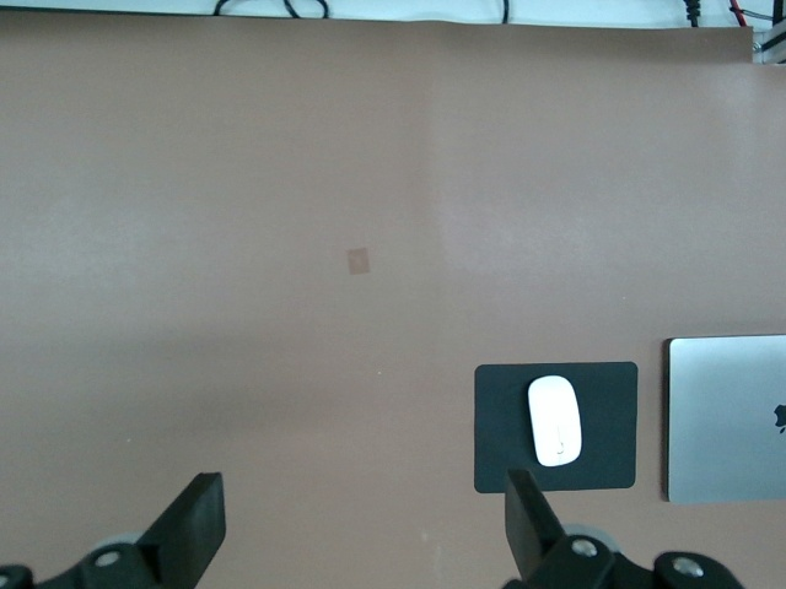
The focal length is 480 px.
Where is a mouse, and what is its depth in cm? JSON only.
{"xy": [553, 395], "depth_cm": 58.3}
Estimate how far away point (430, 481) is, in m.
0.590
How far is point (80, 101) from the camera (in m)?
0.545
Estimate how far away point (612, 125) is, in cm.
57.9
